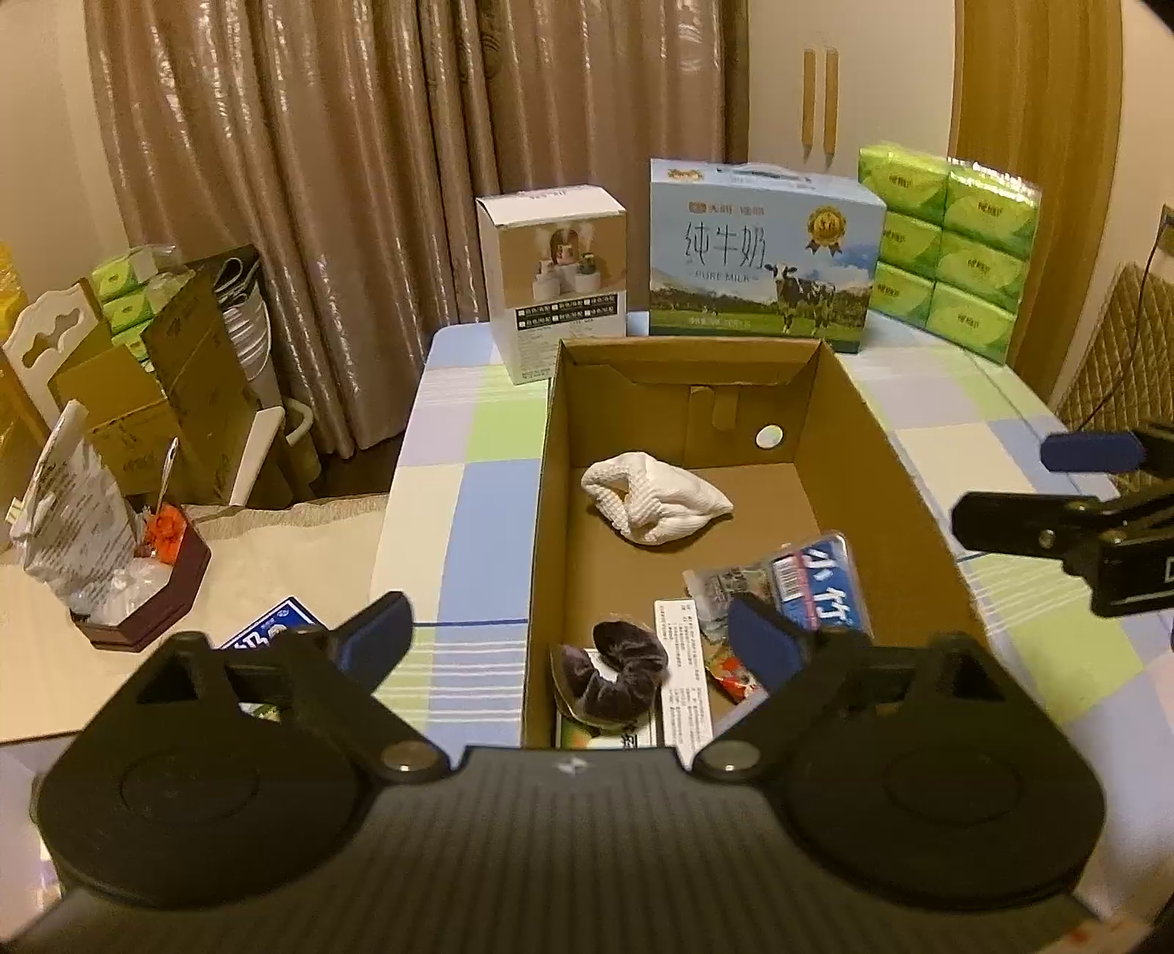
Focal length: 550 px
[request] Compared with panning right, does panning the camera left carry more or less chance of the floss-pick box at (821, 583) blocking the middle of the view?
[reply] Less
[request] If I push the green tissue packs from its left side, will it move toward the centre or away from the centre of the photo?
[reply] Away from the centre
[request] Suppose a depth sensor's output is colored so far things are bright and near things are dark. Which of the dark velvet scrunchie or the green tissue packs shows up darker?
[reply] The dark velvet scrunchie
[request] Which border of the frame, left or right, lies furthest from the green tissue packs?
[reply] Left
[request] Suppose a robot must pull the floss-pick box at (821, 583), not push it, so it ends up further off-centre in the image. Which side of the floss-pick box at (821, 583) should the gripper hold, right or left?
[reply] Right
